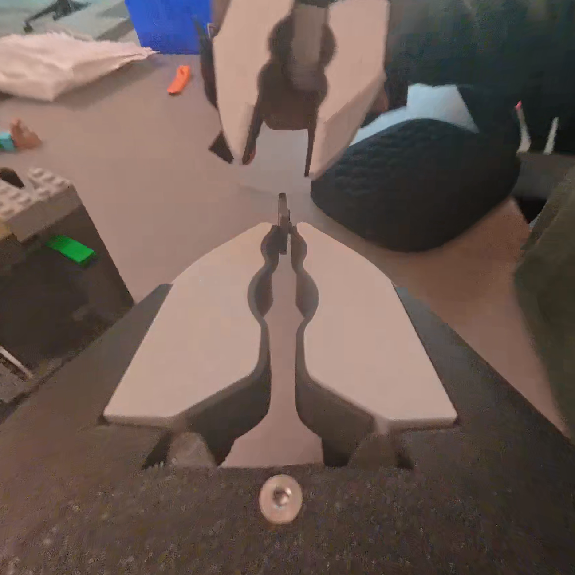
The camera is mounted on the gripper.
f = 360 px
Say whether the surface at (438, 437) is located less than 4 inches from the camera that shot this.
Yes.
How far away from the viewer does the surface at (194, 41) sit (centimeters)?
52 centimeters.
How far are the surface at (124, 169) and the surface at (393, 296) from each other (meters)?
0.32 meters.
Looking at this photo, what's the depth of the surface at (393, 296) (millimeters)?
92 millimeters.
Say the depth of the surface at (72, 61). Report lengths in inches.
17 inches.
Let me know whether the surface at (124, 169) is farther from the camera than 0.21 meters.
Yes.
